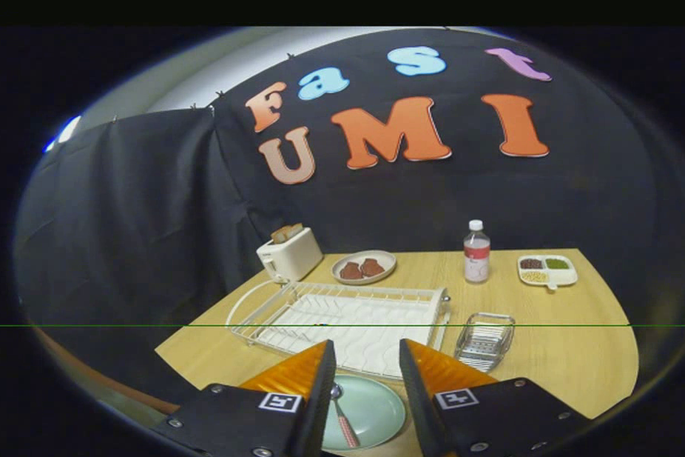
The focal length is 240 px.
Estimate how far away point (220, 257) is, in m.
1.132
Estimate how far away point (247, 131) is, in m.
0.960
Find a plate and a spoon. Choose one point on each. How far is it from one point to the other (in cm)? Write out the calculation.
Plate: at (384, 258), depth ≈ 80.1 cm
Spoon: at (351, 433), depth ≈ 26.9 cm
Difference in the image plane ≈ 31.9 cm
Depth difference = 80.1 - 26.9 = 53.2 cm
Straight-line distance = √(difference in the image plane² + depth difference²) = √(31.9² + 53.2²) = 62.0 cm
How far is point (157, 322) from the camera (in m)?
0.824
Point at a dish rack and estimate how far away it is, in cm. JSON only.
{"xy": [361, 317], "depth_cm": 55.3}
